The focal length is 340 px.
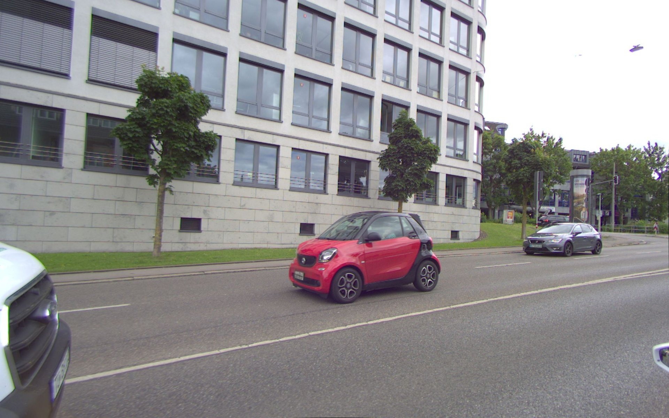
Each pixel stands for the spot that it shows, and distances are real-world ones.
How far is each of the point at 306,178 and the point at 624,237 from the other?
960 inches

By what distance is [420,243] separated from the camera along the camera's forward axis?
6.67m

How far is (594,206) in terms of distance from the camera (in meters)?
48.2

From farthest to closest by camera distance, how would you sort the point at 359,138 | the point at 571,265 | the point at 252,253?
the point at 359,138, the point at 252,253, the point at 571,265

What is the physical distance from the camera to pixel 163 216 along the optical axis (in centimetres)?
1380

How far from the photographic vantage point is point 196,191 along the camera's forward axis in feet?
47.4

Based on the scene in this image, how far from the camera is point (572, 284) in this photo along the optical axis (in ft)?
23.8

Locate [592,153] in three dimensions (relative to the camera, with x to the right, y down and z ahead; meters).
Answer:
(41.91, -9.08, 56.30)

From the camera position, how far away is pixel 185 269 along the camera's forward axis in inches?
365

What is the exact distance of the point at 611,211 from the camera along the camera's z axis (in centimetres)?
5962

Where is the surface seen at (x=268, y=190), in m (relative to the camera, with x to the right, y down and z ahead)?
(-3.22, -0.96, 16.04)

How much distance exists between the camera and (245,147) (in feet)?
60.4

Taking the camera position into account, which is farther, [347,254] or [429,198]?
[429,198]

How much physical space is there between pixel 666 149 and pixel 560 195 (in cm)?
1613

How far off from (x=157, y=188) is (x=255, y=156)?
5.14 metres

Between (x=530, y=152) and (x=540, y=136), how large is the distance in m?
35.7

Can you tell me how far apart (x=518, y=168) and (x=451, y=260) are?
17.5m

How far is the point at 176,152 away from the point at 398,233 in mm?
8885

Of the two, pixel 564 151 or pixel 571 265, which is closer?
pixel 571 265

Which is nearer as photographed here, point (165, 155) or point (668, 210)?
point (165, 155)

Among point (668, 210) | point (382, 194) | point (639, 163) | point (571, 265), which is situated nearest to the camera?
point (571, 265)

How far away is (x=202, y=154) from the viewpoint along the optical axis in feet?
39.7

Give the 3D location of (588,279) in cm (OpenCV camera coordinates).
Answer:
(570, 148, 777)
